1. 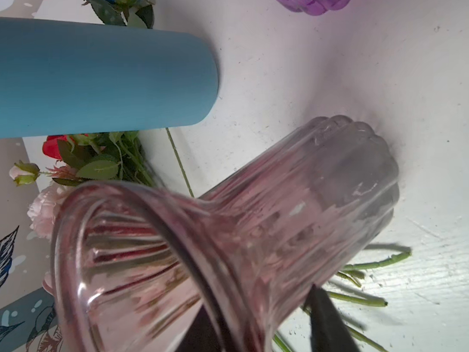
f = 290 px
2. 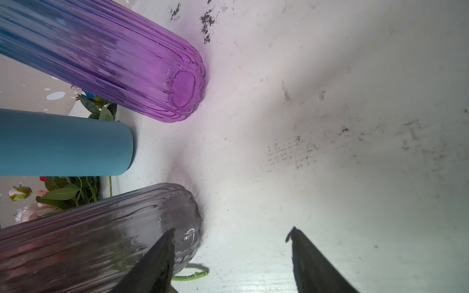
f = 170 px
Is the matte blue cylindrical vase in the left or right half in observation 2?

left

